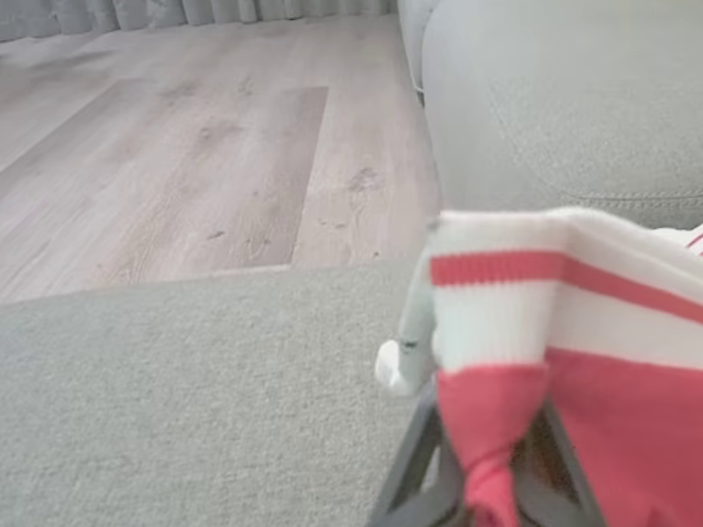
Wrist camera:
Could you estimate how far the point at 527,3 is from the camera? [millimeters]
Depth: 1098 mm.
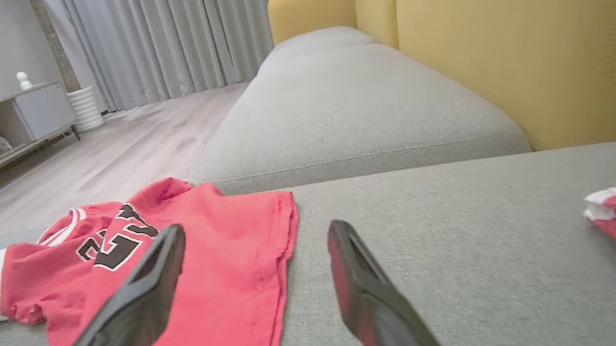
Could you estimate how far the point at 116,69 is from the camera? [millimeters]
Depth: 3462 mm.
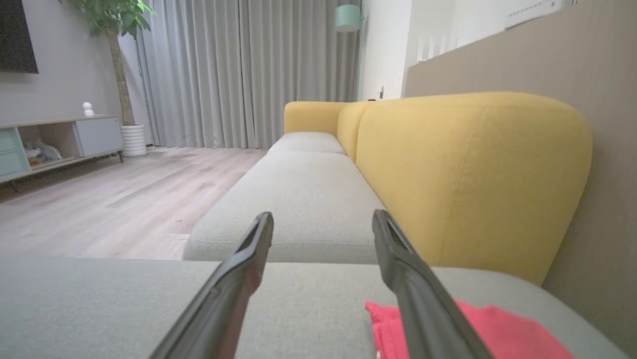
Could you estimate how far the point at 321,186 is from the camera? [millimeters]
Depth: 849 mm.
